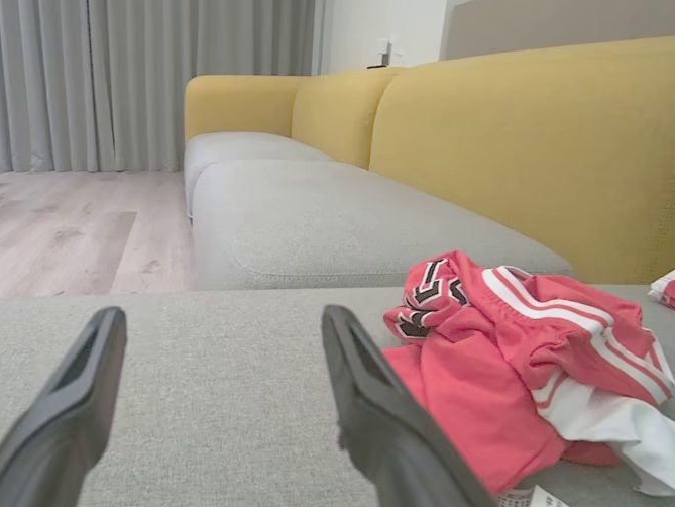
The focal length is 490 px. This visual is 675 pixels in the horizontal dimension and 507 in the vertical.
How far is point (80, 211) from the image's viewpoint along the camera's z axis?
2201 millimetres

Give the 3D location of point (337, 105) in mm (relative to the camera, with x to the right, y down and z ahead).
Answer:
(-9, -592, 2065)

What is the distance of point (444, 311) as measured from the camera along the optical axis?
0.342 metres

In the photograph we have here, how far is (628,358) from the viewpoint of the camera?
30.3 centimetres

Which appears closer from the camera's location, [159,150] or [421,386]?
[421,386]

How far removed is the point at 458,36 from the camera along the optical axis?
6.146 feet

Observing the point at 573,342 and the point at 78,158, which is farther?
the point at 78,158

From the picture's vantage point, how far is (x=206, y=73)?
3.424 m

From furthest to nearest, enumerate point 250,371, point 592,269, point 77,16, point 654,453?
1. point 77,16
2. point 592,269
3. point 250,371
4. point 654,453

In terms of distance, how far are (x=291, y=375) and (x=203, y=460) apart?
0.331 ft

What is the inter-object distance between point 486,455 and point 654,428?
0.091 m

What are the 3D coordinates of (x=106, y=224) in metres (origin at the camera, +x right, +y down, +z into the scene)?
(-1.011, -0.135, 2.034)

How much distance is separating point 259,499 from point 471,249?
63.2 centimetres

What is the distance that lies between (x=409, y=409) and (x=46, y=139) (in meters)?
3.812

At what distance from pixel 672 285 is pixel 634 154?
339 millimetres

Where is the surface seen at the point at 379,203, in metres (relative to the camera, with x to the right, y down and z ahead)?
(0.079, -0.099, 1.037)

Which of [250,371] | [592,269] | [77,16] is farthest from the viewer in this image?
[77,16]

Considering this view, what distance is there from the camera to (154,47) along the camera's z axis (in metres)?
3.272

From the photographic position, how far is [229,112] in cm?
277.7

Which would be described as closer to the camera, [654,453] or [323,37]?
[654,453]

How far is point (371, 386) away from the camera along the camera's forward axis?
94 millimetres

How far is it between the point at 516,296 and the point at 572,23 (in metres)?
1.278

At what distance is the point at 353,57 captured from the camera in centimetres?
284.3
